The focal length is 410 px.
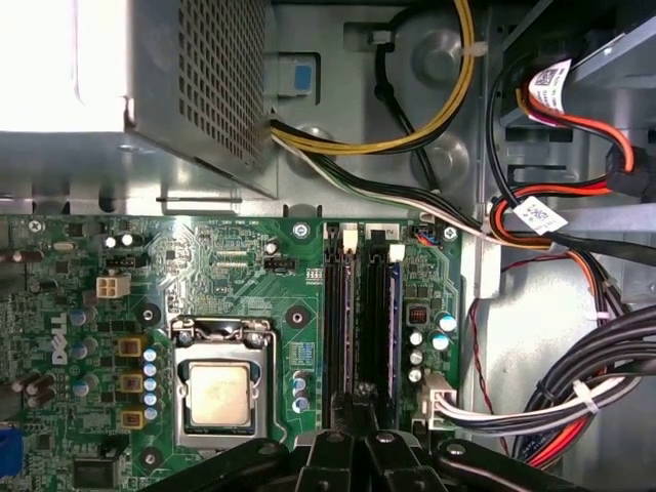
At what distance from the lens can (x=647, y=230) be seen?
99 millimetres

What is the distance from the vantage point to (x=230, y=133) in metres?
0.115

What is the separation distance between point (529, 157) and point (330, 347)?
136mm

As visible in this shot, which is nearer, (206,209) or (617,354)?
(617,354)

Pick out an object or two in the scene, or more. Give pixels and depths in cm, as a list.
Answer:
- silver processor (219, 395): 19.8 cm

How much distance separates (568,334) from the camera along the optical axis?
216mm

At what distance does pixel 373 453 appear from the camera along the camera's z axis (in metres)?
0.099

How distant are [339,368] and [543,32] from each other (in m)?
0.170

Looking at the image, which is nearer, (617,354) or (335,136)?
(617,354)

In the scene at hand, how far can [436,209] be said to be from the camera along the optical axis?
0.628ft

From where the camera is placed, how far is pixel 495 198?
200 mm

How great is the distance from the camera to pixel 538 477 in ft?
0.284

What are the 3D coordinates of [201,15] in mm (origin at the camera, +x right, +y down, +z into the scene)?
(-27, -51, 88)

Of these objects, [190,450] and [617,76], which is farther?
[190,450]

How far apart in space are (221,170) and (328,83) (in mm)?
119

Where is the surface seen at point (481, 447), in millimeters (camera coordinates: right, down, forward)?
(38, 49, 100)

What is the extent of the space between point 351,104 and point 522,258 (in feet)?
0.392

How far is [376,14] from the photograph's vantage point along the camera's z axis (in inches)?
7.97
